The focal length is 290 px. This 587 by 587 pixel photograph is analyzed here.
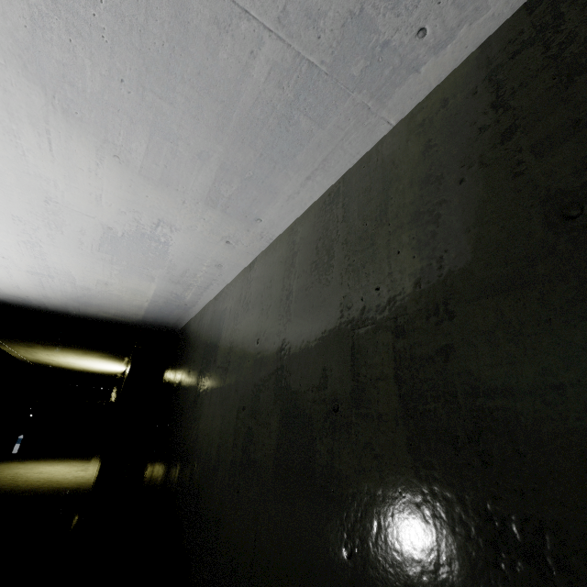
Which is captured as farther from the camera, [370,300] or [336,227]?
[336,227]

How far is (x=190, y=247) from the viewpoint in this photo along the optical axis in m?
2.87

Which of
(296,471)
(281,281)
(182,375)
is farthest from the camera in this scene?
(182,375)

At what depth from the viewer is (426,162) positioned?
1.28m

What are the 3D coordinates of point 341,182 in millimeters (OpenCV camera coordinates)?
(306, -701, 1862)

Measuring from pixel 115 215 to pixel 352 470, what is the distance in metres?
2.60

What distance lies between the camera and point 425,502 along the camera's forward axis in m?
0.89

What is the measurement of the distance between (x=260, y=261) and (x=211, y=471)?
1803mm

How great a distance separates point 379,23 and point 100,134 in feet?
5.34

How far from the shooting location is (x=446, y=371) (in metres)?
0.94

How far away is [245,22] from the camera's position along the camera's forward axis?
1.22 meters

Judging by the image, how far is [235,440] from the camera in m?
2.13

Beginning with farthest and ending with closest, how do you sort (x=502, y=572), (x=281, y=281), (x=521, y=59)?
1. (x=281, y=281)
2. (x=521, y=59)
3. (x=502, y=572)

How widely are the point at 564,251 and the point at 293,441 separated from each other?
1.37 meters

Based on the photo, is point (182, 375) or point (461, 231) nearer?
point (461, 231)

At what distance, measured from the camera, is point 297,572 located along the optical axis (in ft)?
4.09

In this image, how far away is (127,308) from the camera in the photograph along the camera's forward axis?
4742 mm

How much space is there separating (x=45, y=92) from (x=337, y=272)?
6.00 ft

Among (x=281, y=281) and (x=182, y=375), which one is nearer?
(x=281, y=281)

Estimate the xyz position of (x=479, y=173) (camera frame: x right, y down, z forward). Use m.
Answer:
(0.66, -0.42, 1.04)

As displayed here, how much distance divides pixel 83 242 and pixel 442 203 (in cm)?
324

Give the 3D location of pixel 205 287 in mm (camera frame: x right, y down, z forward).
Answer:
(-1113, -76, 3729)

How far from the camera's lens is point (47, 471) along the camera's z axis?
9461mm
